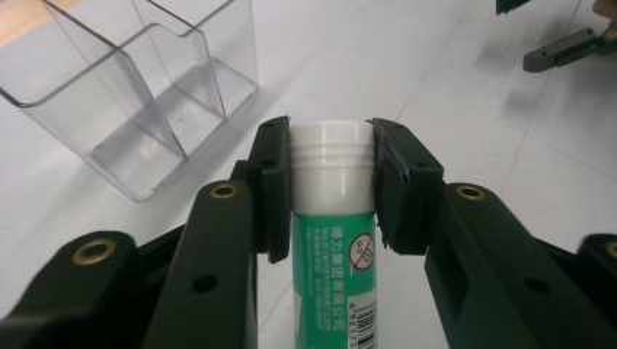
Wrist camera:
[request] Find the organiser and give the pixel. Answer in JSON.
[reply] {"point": [138, 93]}
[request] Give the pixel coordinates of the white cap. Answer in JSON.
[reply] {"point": [331, 167]}
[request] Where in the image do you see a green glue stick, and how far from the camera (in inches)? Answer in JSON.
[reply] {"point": [333, 262], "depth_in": 3.9}
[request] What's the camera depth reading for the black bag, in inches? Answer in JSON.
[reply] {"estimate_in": null}
